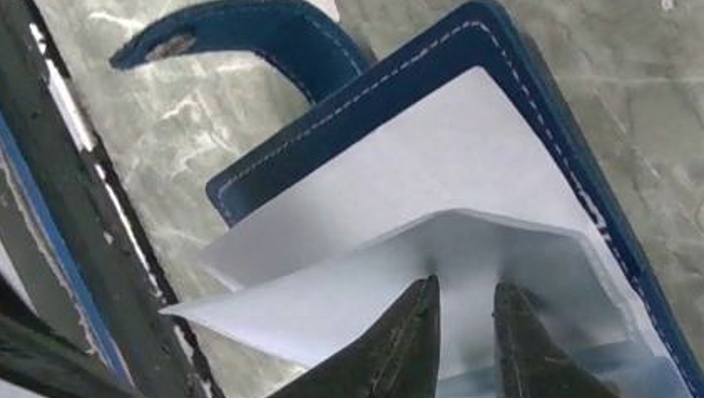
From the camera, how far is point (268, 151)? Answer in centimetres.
16.1 centimetres

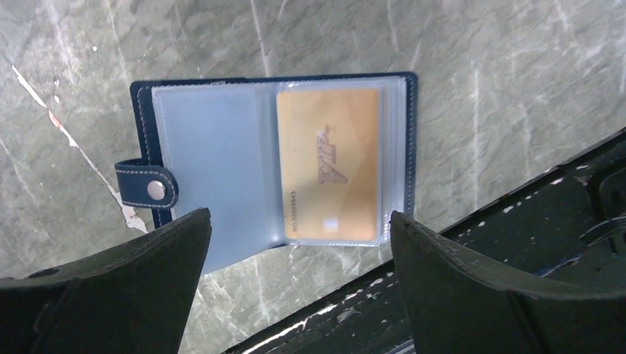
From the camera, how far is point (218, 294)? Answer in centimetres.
21.7 centimetres

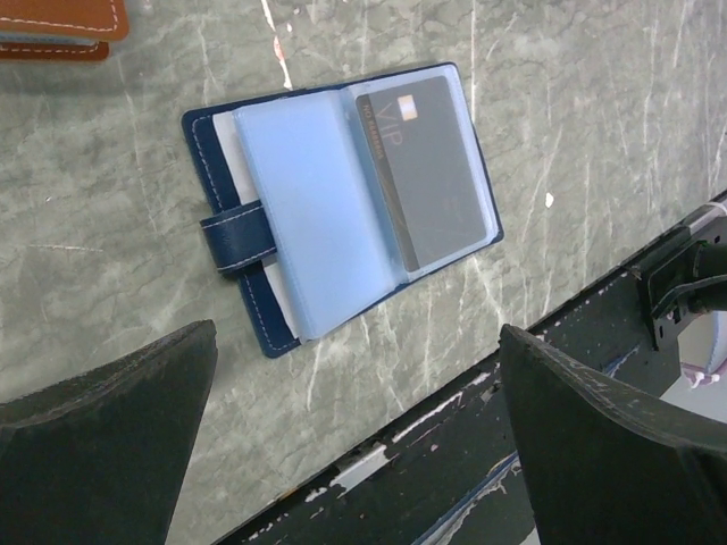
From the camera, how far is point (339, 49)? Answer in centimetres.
23.2 centimetres

